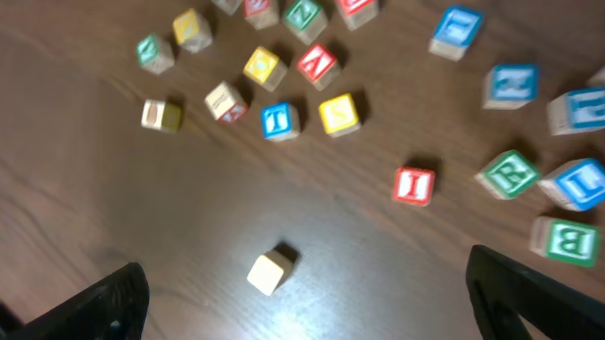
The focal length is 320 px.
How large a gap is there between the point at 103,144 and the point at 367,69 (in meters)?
0.37

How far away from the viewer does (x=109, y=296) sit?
0.08m

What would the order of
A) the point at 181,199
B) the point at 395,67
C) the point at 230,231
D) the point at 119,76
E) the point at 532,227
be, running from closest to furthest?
1. the point at 532,227
2. the point at 395,67
3. the point at 230,231
4. the point at 181,199
5. the point at 119,76

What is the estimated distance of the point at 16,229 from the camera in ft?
1.59

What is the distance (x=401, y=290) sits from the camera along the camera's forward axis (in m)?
0.31

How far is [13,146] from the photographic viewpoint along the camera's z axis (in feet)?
1.63

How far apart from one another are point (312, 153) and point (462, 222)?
0.16 metres

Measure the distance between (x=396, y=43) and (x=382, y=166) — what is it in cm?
12.5

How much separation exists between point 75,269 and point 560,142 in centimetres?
59.2

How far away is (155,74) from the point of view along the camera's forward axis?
41.4 centimetres

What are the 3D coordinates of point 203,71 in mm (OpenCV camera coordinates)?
(-123, -123, 391)

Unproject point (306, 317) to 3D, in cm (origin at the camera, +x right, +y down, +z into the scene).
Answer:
(0.4, 15.6, 33.5)

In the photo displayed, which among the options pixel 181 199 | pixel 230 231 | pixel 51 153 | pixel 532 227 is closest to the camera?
pixel 532 227

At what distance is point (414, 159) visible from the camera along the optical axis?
0.31 metres

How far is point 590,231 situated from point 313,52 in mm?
272

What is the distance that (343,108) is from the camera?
0.992 ft

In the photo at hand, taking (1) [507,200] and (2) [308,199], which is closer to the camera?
(1) [507,200]

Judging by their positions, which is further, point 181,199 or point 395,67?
point 181,199

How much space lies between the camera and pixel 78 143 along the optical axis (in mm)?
452

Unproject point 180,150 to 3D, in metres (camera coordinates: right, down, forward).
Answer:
(-0.153, -0.025, 0.395)

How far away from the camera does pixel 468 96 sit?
0.975ft

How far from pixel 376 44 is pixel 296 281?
262 mm

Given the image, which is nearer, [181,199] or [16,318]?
[181,199]
